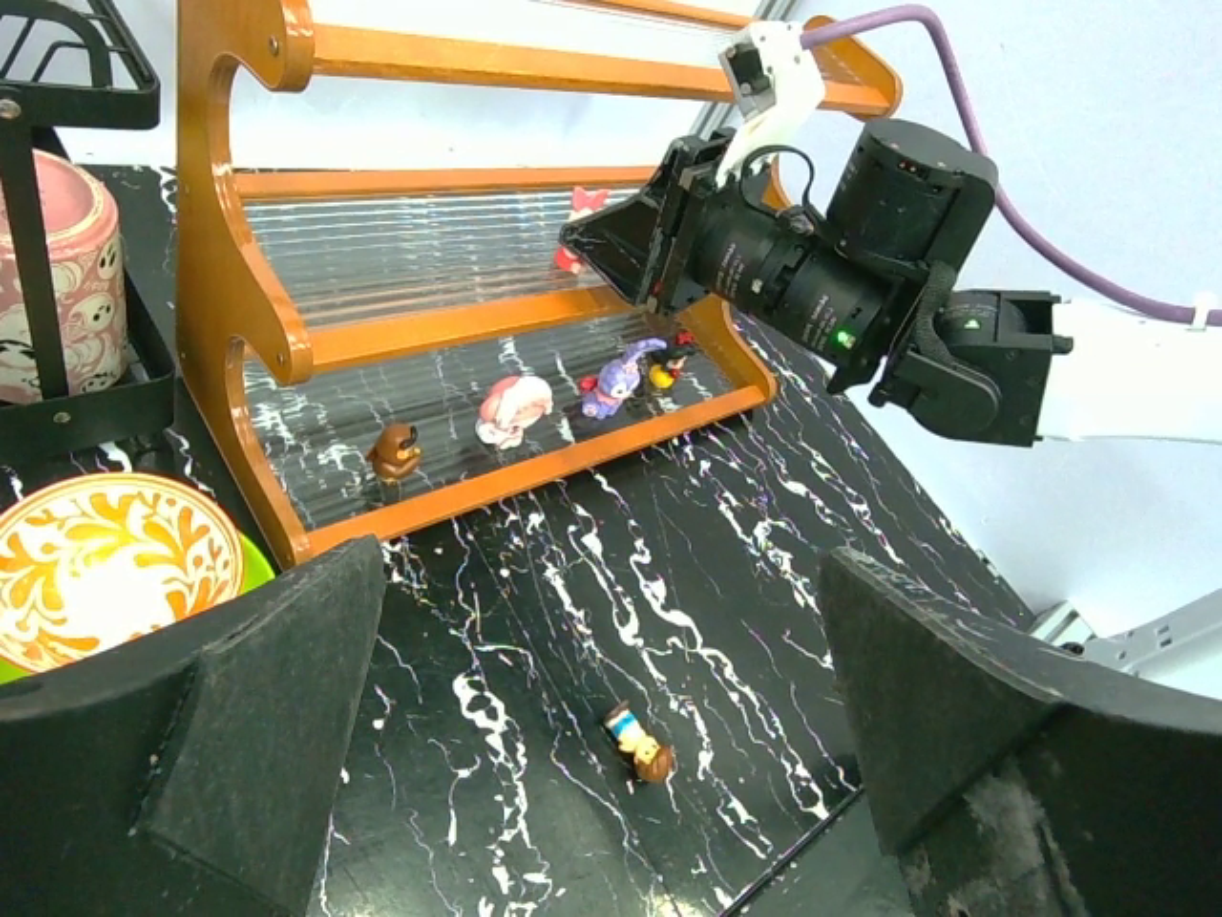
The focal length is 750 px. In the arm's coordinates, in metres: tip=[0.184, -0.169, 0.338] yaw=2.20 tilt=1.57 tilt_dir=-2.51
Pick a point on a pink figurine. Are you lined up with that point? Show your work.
Pink figurine: pixel (520, 400)
Spot straight below the gripper: (342, 880)
Gap right in the picture ≈ 0.041 m
Gap up in the picture ≈ 0.294 m
Picture right, in the arm's axes = (cos(yaw), sin(yaw)) = (cos(2.20), sin(2.20)) = (-0.589, 0.808)
Picture up, in the arm's axes = (-sin(yaw), cos(yaw)) = (-0.808, -0.589)
Move = gap right · picture right + gap up · picture up = 0.041 · (-0.589, 0.808) + 0.294 · (-0.808, -0.589) = (-0.262, -0.140) m
Goal = tip + move = (0.184, -0.169) + (-0.262, -0.140) = (-0.078, -0.309) m
Length of the move = √((-0.262)² + (-0.140)²) = 0.297 m
Lined up (within 0.02 m)? 0.297 ≥ 0.02, so no
